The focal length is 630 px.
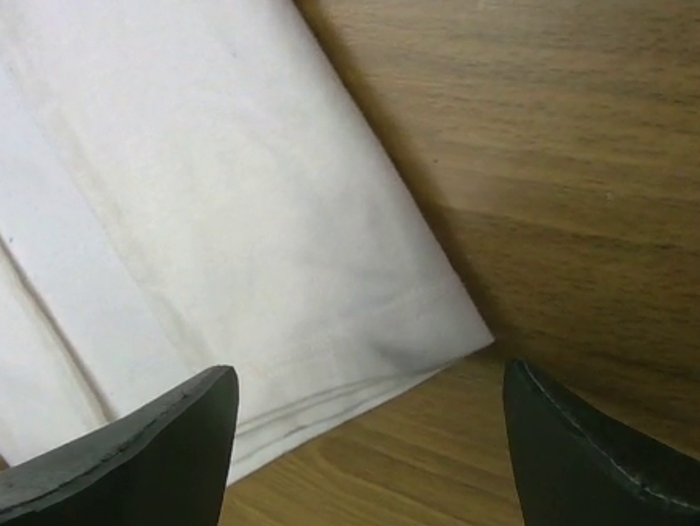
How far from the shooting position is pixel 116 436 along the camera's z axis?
3.93 inches

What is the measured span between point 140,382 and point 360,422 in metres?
0.101

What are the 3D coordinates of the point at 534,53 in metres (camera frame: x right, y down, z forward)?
(0.039, -0.044, 0.131)

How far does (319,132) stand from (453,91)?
3.9cm

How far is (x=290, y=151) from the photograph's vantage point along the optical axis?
0.565ft

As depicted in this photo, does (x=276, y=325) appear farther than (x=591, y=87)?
Yes

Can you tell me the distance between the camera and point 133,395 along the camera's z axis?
0.825ft

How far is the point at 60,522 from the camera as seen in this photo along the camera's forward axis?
72 mm

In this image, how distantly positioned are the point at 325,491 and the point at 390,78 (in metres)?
0.136

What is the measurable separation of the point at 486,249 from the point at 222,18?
93mm

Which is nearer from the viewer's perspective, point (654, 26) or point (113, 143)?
point (654, 26)

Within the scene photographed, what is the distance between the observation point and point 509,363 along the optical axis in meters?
0.156

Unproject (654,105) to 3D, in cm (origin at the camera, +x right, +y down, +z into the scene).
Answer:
(6.0, -3.1, 12.1)

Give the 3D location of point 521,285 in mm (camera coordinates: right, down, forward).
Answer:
(41, 6, 148)

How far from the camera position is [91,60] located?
0.669 feet

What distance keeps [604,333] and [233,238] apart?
111 millimetres

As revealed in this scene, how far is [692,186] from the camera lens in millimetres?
121

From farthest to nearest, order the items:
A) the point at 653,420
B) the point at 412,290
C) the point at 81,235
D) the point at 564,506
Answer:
the point at 81,235
the point at 412,290
the point at 653,420
the point at 564,506

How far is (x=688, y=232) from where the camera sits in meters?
0.124

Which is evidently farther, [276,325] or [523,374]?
[276,325]

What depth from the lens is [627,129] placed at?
125 millimetres

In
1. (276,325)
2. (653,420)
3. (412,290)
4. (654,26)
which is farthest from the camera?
(276,325)

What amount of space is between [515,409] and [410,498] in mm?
69
